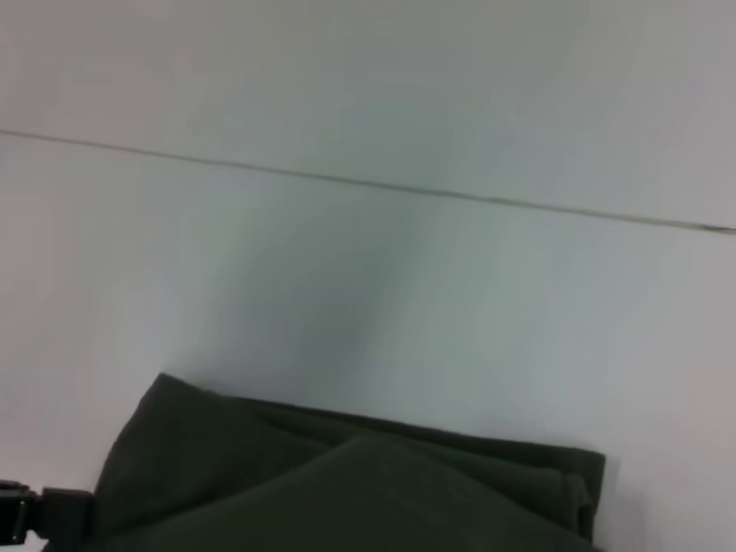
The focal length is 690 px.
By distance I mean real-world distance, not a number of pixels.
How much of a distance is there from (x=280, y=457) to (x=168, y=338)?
0.111 meters

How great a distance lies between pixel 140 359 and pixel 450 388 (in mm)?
183

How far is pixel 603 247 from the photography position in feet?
1.195

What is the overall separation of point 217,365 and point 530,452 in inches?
6.90

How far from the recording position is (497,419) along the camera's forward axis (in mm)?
325

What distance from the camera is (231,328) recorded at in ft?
1.309

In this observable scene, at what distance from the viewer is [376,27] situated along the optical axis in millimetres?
531

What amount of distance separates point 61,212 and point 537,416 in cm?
37.1

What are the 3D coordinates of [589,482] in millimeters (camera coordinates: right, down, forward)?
(91, 86, 298)

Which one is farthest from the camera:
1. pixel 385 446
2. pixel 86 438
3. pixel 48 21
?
pixel 48 21

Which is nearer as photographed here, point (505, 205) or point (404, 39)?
point (505, 205)

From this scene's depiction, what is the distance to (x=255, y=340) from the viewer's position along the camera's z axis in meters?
0.389

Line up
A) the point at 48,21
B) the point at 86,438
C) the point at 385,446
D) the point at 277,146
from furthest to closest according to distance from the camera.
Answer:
the point at 48,21 > the point at 277,146 > the point at 86,438 > the point at 385,446

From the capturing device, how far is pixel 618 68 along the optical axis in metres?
0.437

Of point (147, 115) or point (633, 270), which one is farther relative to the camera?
point (147, 115)

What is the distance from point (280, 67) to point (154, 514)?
340 millimetres

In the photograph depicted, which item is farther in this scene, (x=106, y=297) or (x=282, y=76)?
(x=282, y=76)

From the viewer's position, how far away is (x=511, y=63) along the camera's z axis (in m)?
0.466

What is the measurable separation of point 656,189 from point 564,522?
0.611 ft

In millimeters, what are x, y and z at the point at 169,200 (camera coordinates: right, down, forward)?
(-141, -54, 481)

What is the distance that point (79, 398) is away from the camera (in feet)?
1.310

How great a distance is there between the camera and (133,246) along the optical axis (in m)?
0.462

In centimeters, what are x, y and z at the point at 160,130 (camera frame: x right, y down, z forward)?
(-16.2, -11.3, 53.1)
